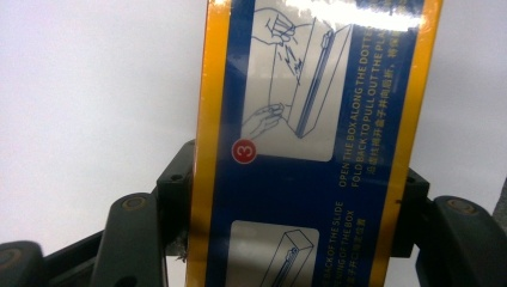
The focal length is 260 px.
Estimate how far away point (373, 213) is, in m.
0.069
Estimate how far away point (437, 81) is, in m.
0.117
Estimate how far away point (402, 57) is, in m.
0.062
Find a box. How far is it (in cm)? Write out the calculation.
Position in the image: (316, 66)
Endpoints: (198, 133), (410, 150)
Apparent size = √((410 − 198)² + (150 − 133)²) = 213 px
Physical size ≈ 5.4 cm
Depth = focal length × physical size ÷ apparent size = 260 × 5.4 ÷ 213 = 6.6 cm
